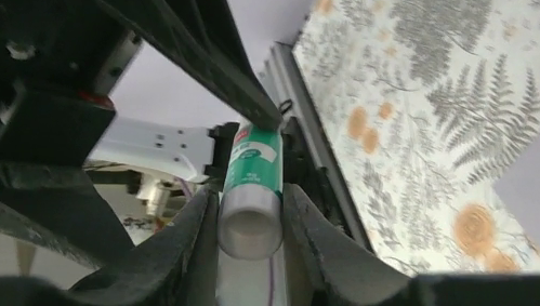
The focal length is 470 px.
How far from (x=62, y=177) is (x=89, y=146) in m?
0.020

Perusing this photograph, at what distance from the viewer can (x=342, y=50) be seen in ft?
2.033

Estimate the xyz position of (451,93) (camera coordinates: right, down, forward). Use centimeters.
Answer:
(16.1, -5.3, 41.9)

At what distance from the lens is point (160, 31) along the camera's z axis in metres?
0.158

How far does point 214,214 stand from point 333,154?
485 millimetres

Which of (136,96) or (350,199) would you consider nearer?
(350,199)

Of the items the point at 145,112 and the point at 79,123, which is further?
the point at 145,112

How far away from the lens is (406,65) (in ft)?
1.601

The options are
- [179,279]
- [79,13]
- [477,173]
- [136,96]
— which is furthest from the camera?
[136,96]

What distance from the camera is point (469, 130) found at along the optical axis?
395mm

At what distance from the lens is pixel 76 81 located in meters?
0.219

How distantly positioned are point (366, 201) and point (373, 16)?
22.3 centimetres

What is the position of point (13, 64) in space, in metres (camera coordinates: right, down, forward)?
(-0.110, -0.038, 0.194)

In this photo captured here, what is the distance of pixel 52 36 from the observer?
180 millimetres

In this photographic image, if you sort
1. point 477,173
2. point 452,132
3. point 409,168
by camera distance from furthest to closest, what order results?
point 409,168 > point 452,132 > point 477,173

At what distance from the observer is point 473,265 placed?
14.52 inches

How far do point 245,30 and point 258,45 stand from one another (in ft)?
0.137

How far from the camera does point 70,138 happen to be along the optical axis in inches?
8.75

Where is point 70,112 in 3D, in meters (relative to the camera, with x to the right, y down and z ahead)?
(-0.092, -0.019, 0.213)

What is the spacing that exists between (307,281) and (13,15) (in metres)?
0.150

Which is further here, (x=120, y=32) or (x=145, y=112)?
(x=145, y=112)

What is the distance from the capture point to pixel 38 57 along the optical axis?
0.198 metres

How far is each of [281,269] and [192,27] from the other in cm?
53.7
